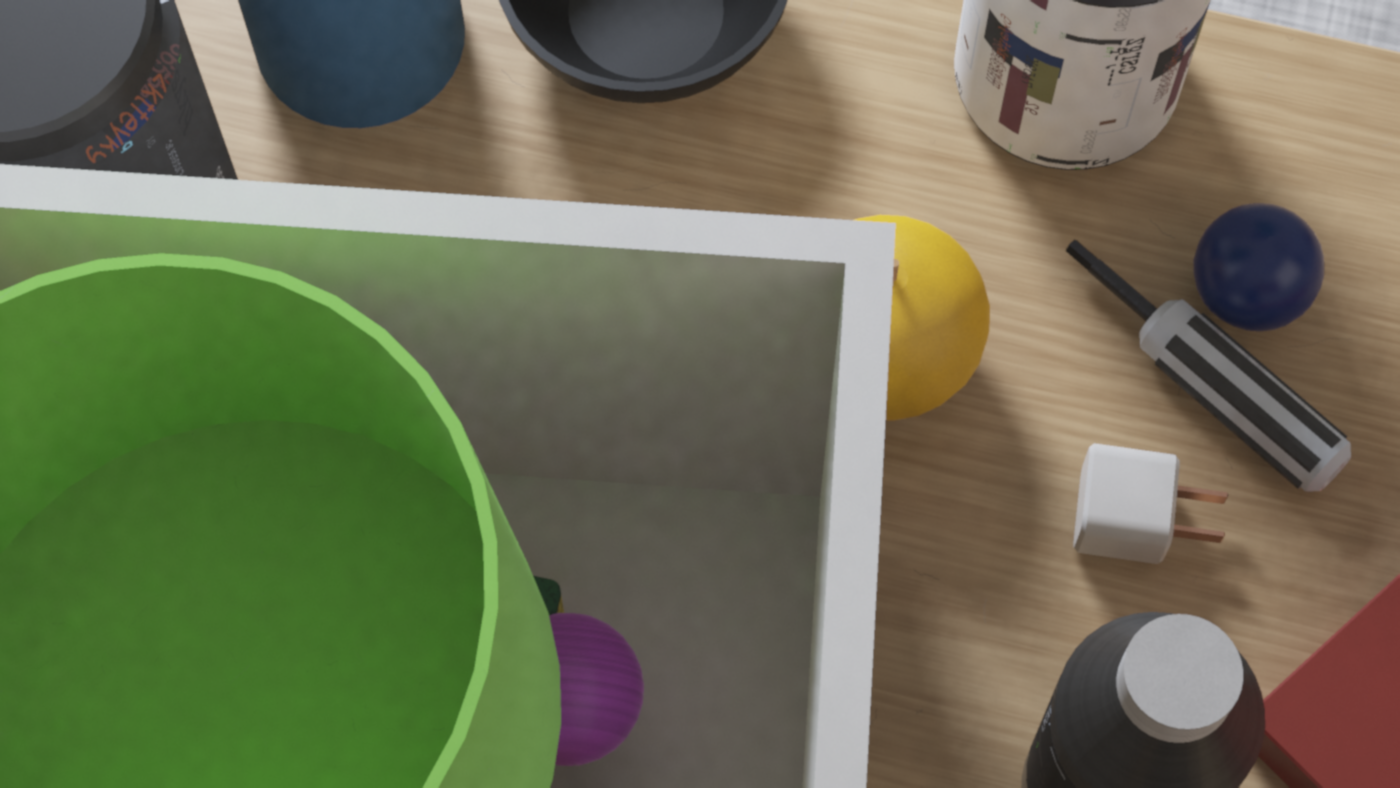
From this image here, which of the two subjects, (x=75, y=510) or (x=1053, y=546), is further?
(x=1053, y=546)

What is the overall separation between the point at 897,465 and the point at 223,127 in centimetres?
24.6

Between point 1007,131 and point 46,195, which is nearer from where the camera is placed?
point 46,195

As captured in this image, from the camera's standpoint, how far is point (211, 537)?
2.271ft

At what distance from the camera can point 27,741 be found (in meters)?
0.677

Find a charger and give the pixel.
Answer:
(1134, 505)

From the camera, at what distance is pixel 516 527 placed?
0.820 meters

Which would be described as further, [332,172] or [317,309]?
[332,172]

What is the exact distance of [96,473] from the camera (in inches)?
27.67

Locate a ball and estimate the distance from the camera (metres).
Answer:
(1258, 267), 0.815 metres

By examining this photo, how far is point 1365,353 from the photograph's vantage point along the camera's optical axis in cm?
84.5

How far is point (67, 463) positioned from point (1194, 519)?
1.118 feet

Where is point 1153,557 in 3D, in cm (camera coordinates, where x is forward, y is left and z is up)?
(80.9, -13.6, -4.9)

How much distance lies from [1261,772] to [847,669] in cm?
21.5

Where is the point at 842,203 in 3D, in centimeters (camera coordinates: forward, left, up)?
(86.5, -4.6, 6.1)

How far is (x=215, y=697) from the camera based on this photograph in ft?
2.217

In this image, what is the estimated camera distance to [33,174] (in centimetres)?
68.0

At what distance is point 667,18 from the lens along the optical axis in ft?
2.910

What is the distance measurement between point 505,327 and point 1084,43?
19.8cm
